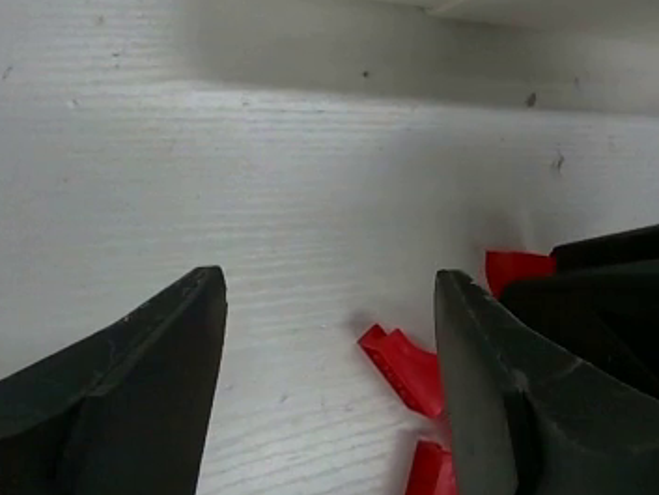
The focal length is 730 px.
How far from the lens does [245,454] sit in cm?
22.9

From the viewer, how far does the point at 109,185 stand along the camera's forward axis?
0.211 m

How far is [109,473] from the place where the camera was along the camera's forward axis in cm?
8.4

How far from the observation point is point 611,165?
28.7 centimetres

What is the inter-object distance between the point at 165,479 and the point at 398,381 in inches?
5.45

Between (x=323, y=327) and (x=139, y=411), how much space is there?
0.145m

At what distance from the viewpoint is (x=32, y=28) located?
20.2 cm

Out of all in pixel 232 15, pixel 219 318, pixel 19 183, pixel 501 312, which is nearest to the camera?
pixel 501 312

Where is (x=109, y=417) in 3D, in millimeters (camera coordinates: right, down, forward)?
(-24, 19, 83)

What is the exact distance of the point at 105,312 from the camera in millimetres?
211

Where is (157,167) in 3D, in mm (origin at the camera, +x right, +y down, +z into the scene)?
(-50, -24, 216)

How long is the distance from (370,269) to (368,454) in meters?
0.061

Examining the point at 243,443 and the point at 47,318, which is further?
the point at 243,443

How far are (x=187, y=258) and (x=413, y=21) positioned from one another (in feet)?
0.369

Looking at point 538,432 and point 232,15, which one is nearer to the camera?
point 538,432

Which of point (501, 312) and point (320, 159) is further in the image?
point (320, 159)

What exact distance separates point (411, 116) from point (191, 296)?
145mm

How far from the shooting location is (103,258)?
211 mm

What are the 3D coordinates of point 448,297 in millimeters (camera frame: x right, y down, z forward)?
(21, 9, 130)

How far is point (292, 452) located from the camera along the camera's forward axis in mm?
234

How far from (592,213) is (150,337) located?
8.77 inches

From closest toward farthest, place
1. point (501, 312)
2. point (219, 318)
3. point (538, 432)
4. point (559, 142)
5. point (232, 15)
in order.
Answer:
point (538, 432) < point (501, 312) < point (219, 318) < point (232, 15) < point (559, 142)

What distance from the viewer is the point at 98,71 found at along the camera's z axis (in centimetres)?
20.9
